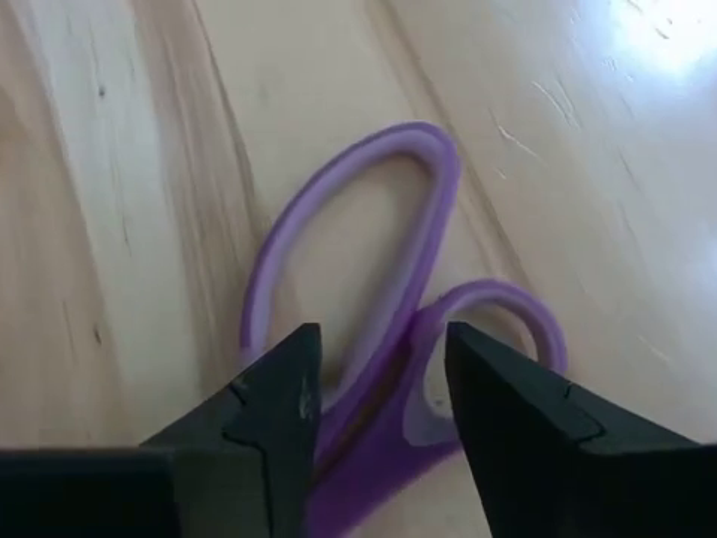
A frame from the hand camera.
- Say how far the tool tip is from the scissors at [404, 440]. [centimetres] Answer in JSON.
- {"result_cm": 1.9}
